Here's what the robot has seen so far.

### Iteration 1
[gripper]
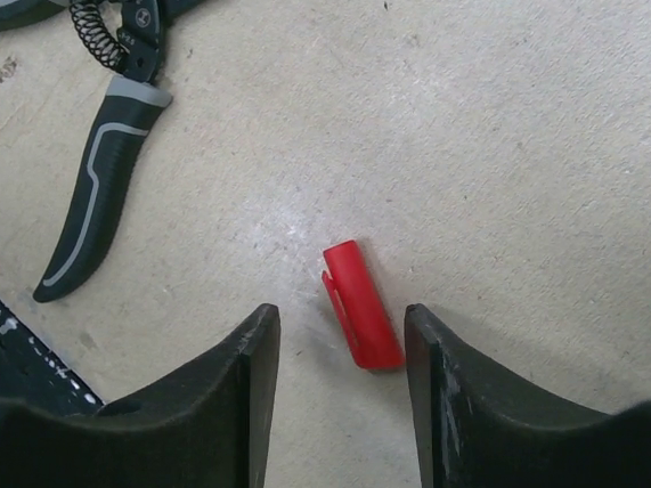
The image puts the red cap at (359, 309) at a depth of 15.4 centimetres.
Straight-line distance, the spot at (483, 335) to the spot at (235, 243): 8.9 centimetres.

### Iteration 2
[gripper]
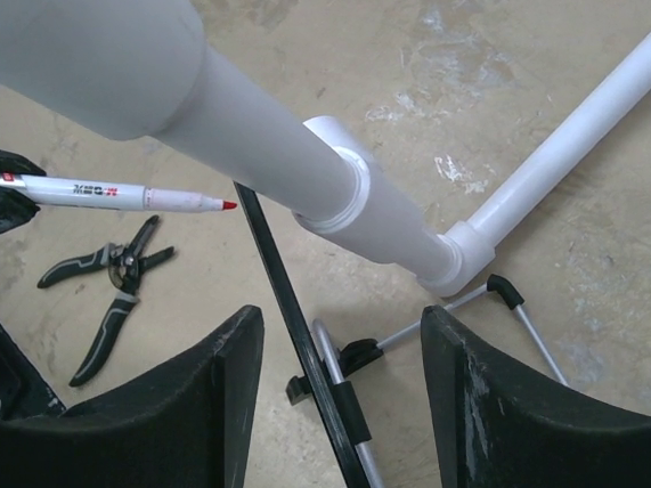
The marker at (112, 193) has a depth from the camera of 18.6 centimetres.
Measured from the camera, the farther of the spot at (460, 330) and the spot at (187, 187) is the spot at (187, 187).
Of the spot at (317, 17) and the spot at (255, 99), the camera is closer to the spot at (255, 99).

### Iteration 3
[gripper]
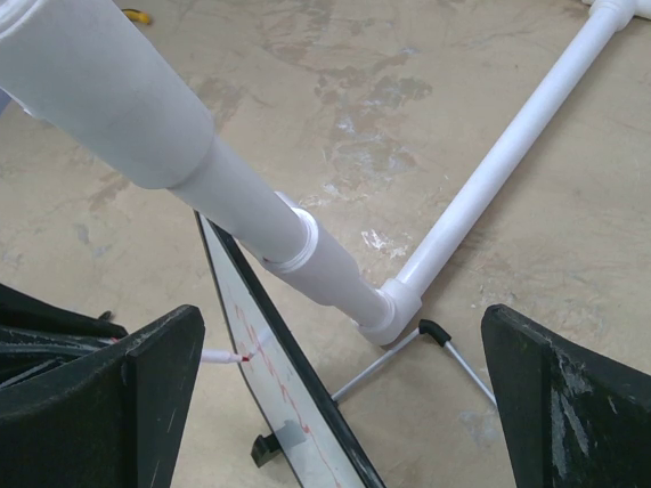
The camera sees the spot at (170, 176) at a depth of 15.3 centimetres.
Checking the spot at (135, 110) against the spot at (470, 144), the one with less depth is the spot at (135, 110).

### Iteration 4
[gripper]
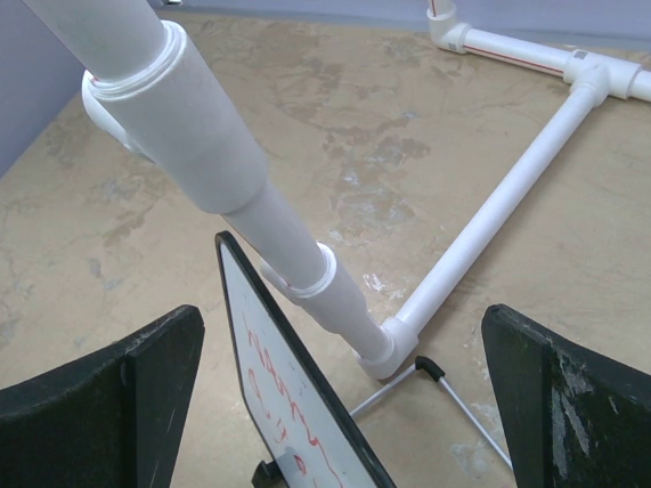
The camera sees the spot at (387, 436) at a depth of 38.5 centimetres.
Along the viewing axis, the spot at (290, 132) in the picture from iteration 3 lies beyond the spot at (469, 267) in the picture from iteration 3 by 12.7 centimetres.

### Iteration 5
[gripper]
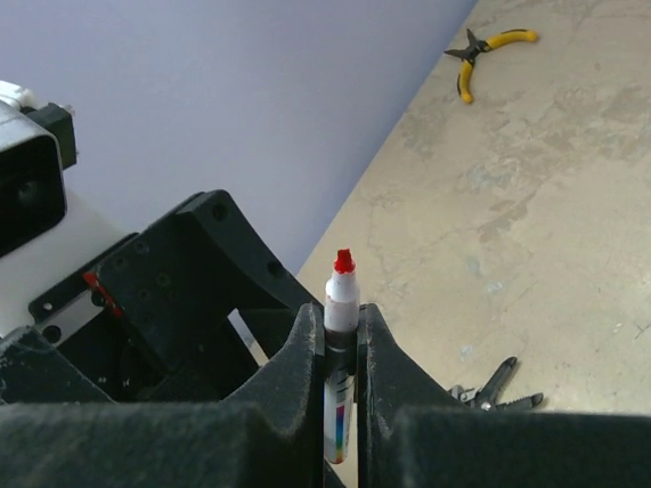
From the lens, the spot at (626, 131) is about 45.5 centimetres away.
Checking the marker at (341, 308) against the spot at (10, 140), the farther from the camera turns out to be the spot at (10, 140).
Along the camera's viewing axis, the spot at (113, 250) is 18.5 centimetres out.
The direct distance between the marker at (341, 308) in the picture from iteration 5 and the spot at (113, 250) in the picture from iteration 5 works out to 10.8 centimetres.
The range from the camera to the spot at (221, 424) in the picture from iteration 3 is 40.9 centimetres.
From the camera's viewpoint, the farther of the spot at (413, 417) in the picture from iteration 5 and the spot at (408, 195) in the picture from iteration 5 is the spot at (408, 195) in the picture from iteration 5.
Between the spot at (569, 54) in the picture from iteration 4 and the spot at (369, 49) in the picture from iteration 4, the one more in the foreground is the spot at (569, 54) in the picture from iteration 4.
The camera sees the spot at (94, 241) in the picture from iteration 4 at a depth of 61.7 centimetres.
